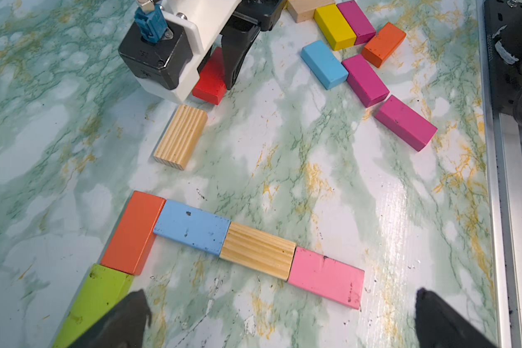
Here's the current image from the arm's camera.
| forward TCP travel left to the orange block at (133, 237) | 11.3 centimeters. |
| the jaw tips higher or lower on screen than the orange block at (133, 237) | Lower. |
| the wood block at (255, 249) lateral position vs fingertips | Left: 1.6 centimeters. |
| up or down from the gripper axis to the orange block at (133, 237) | Down. |
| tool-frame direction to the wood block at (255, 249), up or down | Down. |
